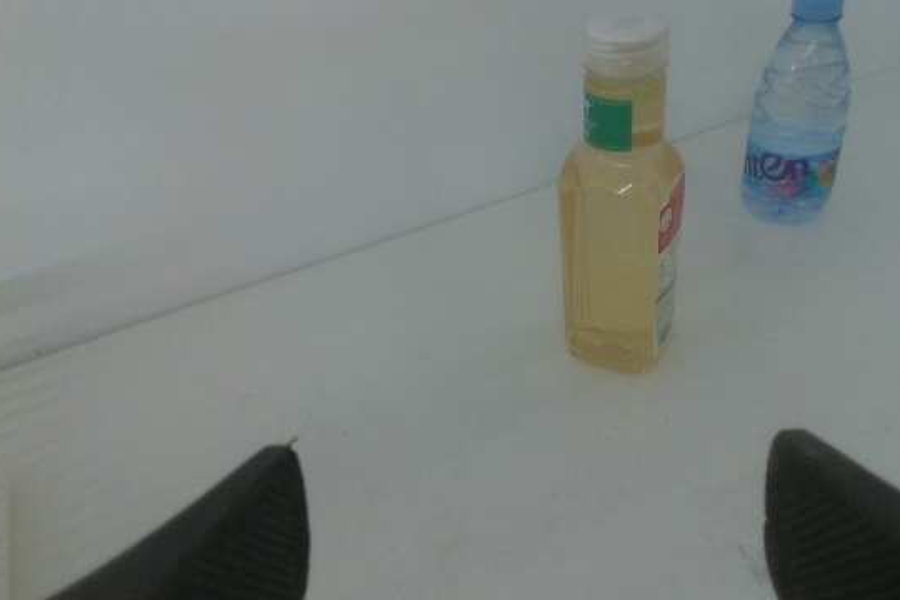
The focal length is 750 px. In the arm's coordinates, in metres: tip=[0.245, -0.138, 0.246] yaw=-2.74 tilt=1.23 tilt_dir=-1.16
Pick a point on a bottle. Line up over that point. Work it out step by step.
Bottle: pixel (624, 169)
Going straight down, the gripper lands: below the image
Error right in the image ~ 0.050 m
Error up in the image ~ 0.253 m
Image right, in the arm's axes = (cos(yaw), sin(yaw)) = (cos(-2.74), sin(-2.74)) = (-0.920, -0.391)
Image up, in the arm's axes = (-sin(yaw), cos(yaw)) = (0.391, -0.920)
Move = error right * image right + error up * image up = 0.050 * (-0.920, -0.391) + 0.253 * (0.391, -0.920) = (0.053, -0.252) m
New position = tip + move = (0.245, -0.138) + (0.053, -0.252) = (0.298, -0.390) m
Distance to move = sqrt(0.053**2 + (-0.252)**2) = 0.258 m
Lined up before moving (within 0.02 m)? 0.258 >= 0.02, so no
